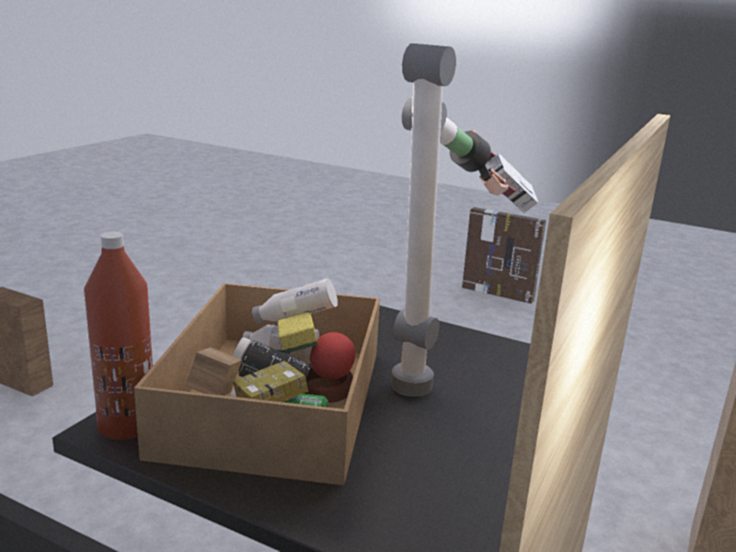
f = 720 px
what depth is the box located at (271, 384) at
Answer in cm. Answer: 105.4 cm
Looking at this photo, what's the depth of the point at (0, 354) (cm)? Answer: 256.7 cm
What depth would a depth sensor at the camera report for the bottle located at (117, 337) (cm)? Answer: 102.9 cm
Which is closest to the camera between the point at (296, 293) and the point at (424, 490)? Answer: The point at (424, 490)
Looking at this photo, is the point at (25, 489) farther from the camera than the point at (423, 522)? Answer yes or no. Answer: Yes
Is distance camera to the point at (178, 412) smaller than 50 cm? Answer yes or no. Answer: No
